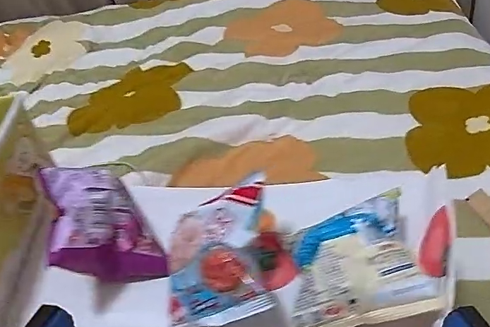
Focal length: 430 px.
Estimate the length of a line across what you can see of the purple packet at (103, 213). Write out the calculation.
Real span ≈ 11.0 cm
Edges: (99, 166), (109, 283)
Span in the image = √((109 - 99)² + (283 - 166)²) = 117 px
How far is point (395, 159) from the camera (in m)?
0.710
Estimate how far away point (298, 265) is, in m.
0.372
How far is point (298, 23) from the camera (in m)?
1.059
